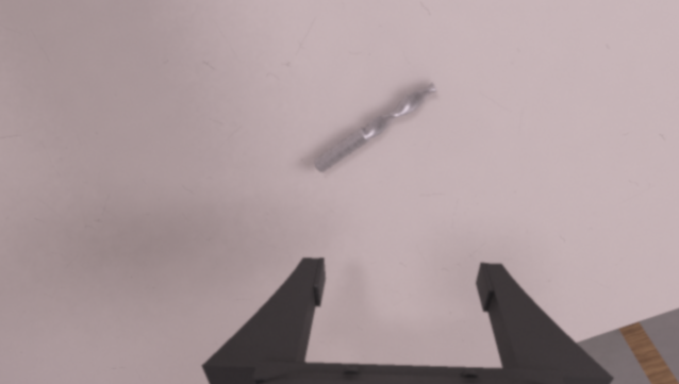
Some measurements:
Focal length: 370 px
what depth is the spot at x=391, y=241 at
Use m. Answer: 0.231 m
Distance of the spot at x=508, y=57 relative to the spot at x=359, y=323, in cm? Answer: 21.3 cm
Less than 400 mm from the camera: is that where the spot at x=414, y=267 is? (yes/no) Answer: yes
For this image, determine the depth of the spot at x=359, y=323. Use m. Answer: 0.283 m
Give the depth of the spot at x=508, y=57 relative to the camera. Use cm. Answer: 15.9 cm
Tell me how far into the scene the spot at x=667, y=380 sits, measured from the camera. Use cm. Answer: 94.9 cm
